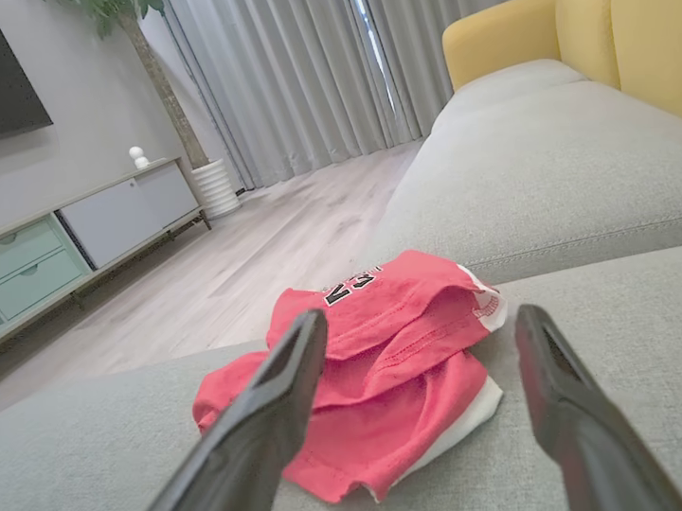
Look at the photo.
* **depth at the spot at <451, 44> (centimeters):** 259.6
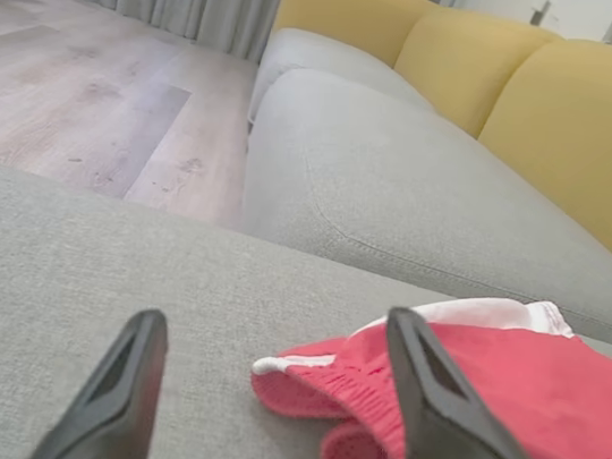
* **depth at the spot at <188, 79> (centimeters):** 246.7
